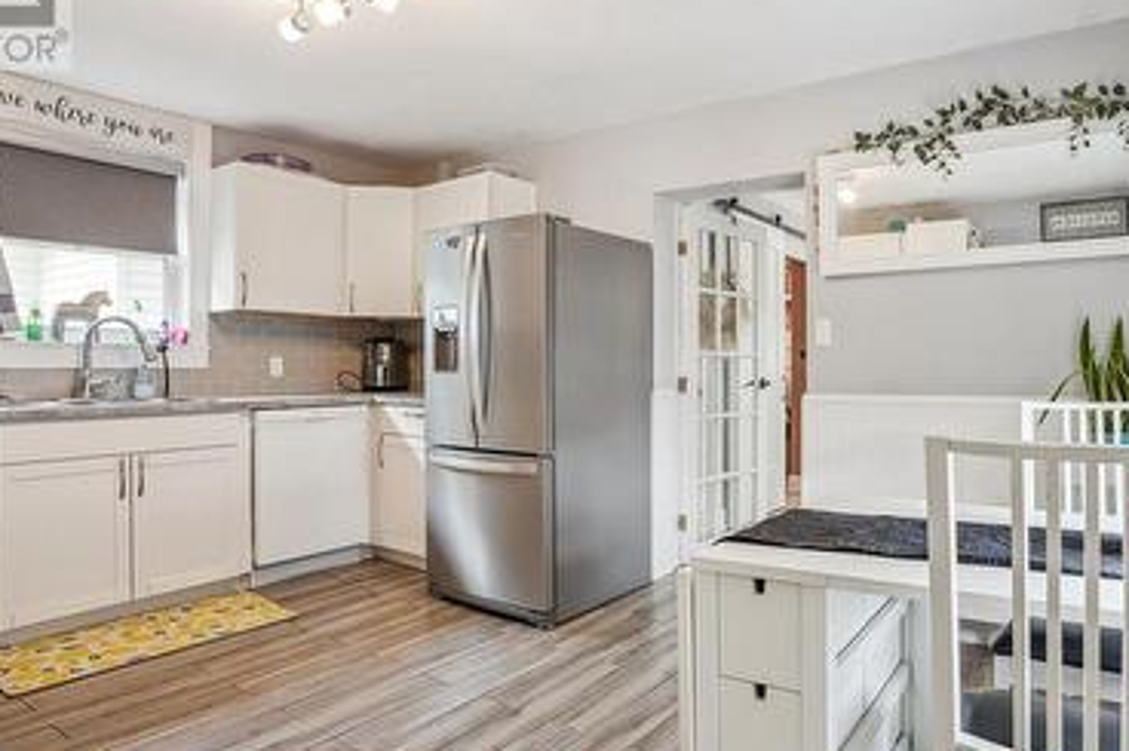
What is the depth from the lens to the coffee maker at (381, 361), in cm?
449.6
